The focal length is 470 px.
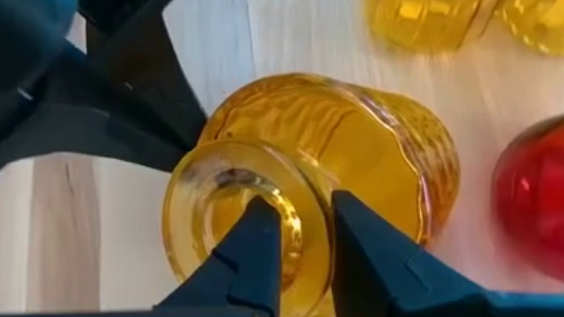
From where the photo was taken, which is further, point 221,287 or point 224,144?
point 224,144

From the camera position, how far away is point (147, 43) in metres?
0.127

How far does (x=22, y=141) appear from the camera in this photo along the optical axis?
4.67 inches

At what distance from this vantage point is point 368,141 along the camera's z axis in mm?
121

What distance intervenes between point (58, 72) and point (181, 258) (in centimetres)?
5.7

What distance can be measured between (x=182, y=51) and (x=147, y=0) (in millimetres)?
178

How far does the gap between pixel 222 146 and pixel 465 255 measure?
0.477ft

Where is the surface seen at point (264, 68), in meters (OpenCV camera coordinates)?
(-0.011, -0.055, 0.284)

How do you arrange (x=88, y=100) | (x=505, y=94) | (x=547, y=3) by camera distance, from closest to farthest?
(x=88, y=100)
(x=547, y=3)
(x=505, y=94)

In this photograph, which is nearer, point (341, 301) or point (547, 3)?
point (341, 301)

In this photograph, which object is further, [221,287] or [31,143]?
[31,143]

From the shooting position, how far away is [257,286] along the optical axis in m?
0.065

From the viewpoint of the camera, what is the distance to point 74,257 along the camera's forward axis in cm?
26.9

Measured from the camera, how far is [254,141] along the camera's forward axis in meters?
0.107

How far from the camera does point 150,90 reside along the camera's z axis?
13.9 centimetres

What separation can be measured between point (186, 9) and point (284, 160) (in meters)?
0.226

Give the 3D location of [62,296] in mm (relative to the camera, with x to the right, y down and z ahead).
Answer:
(-125, 78, 265)

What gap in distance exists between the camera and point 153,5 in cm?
11.8

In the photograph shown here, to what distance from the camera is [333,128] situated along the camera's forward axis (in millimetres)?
123

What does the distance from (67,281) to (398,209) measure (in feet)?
0.721

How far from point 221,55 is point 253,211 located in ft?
0.690

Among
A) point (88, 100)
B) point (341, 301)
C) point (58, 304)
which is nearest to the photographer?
point (341, 301)

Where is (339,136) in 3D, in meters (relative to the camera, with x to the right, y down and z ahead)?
(0.015, -0.006, 0.122)
